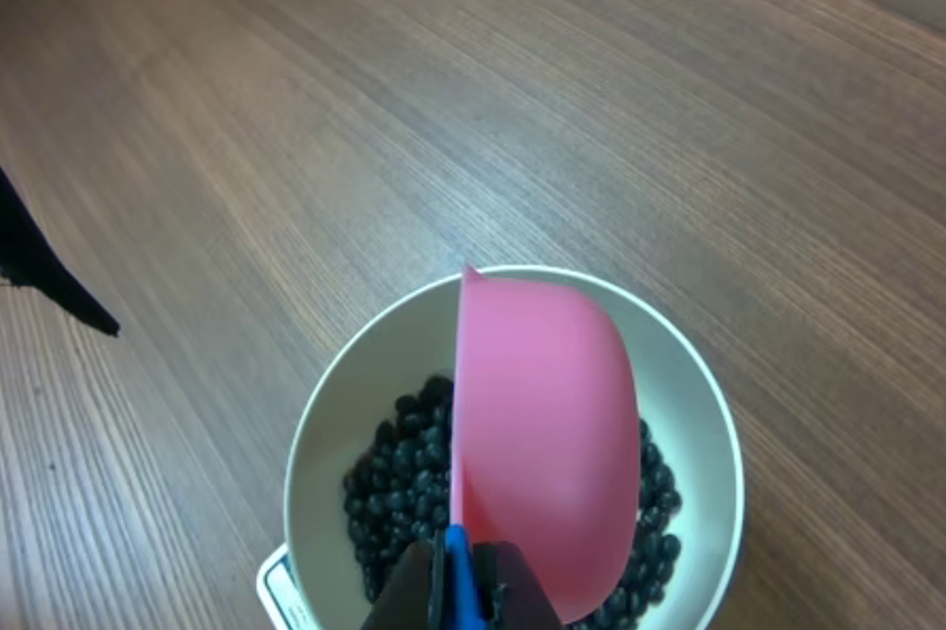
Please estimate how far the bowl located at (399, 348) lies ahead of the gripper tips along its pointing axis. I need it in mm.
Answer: Roughly 198mm.
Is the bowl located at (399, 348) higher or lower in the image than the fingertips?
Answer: In the image, the bowl located at (399, 348) appears higher than the fingertips.
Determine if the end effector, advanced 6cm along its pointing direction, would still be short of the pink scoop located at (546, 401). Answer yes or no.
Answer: No
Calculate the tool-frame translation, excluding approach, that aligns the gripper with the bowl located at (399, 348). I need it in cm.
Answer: It's 3cm left and 6cm down.
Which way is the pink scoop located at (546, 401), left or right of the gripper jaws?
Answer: I'm going with right.
